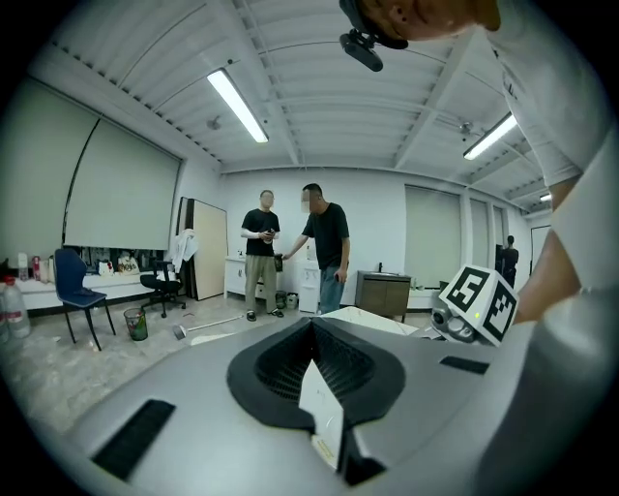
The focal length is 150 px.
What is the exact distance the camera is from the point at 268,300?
2066 mm

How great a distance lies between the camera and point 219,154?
2.62 m

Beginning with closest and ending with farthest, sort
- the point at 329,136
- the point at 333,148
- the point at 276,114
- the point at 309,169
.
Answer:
the point at 276,114 → the point at 329,136 → the point at 333,148 → the point at 309,169

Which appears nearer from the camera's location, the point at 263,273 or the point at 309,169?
the point at 263,273

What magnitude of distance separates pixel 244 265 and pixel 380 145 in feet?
10.68

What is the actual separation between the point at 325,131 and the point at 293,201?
1436 mm

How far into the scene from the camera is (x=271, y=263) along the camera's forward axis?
200.9 cm

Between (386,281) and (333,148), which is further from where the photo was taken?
(333,148)

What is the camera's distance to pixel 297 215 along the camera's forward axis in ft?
9.49

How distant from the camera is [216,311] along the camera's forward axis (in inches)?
75.43

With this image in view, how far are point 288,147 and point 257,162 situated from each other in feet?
3.42

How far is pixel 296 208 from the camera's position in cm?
290.3

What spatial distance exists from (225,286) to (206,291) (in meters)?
0.37

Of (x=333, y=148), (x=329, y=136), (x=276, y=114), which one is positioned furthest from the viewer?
(x=333, y=148)

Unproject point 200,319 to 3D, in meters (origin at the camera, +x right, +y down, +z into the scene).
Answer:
(-1.488, 0.975, 1.594)

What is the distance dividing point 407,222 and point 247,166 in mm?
3712

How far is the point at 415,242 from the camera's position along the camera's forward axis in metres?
2.64

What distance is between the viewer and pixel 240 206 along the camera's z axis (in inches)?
121.67

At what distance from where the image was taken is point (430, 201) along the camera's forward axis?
261.6cm

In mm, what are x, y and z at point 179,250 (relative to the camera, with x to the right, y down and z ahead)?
(-1940, 42, 1742)

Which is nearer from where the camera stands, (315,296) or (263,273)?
(263,273)

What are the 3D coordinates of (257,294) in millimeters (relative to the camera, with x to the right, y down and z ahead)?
(-930, 825, 2443)

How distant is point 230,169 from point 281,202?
1619mm
